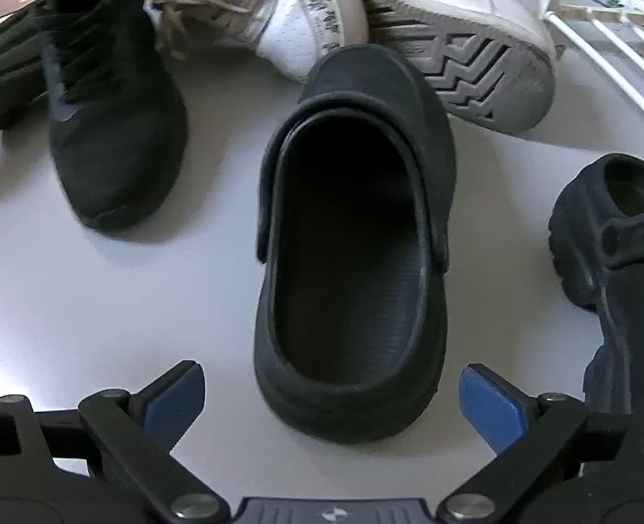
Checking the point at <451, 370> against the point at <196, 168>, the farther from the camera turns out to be the point at <196, 168>.
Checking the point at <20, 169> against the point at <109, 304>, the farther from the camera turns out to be the point at <20, 169>.
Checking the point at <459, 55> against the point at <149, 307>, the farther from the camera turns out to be the point at <459, 55>.
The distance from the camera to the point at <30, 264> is 313 millimetres.
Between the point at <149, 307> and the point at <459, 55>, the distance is 298 millimetres.
